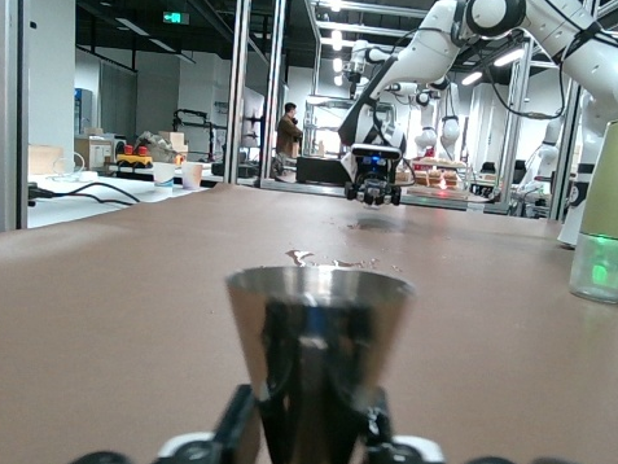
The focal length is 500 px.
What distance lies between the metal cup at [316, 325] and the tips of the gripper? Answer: The fingertips are 3.0 inches from the metal cup at [316, 325].
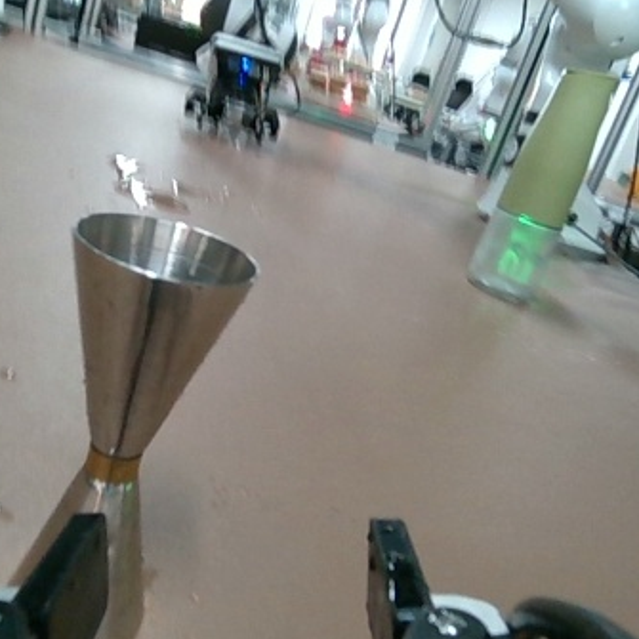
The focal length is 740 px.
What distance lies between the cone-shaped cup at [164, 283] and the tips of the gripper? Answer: The fingertips are 2.6 inches from the cone-shaped cup at [164, 283].
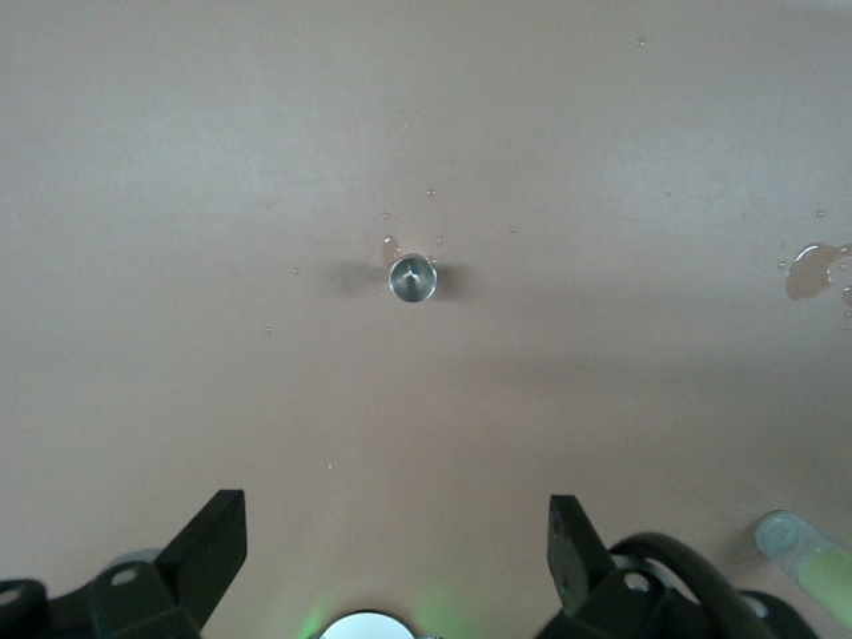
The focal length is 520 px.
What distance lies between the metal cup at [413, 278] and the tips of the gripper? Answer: The fingertips are 15.2 inches from the metal cup at [413, 278].
